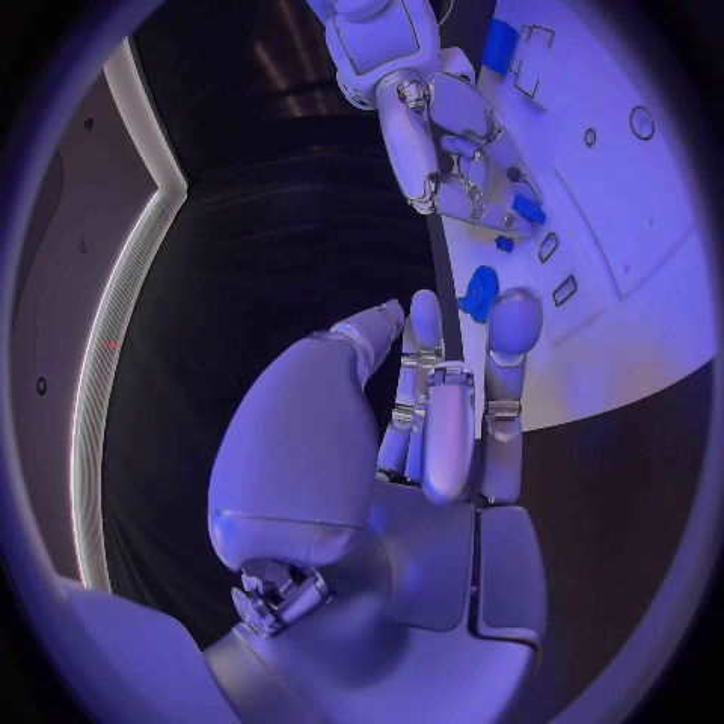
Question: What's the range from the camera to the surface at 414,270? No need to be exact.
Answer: 779 millimetres

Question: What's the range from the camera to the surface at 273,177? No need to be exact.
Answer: 916 millimetres

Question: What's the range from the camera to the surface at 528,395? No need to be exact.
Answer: 158 millimetres

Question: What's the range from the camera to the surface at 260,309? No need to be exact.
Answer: 736 millimetres

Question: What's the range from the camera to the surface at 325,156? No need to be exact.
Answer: 946 millimetres

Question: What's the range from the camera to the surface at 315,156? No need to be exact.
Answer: 948 millimetres

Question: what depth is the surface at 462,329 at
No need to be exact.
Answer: 314 millimetres

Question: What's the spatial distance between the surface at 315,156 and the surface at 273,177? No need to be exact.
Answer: 264 millimetres

